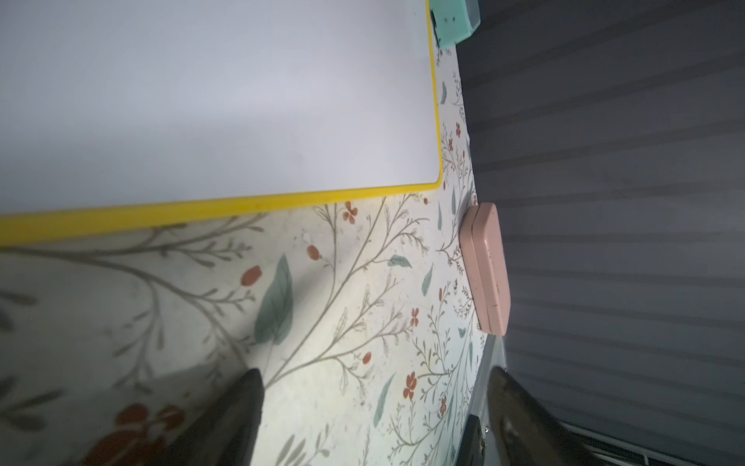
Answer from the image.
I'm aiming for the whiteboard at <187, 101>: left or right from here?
left

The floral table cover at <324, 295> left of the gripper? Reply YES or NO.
YES

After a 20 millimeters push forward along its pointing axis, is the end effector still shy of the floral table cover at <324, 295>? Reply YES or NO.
YES

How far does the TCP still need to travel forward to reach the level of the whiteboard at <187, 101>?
roughly 0.03 meters

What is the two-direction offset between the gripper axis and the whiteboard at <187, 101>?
left 0.06 meters / up 0.09 meters

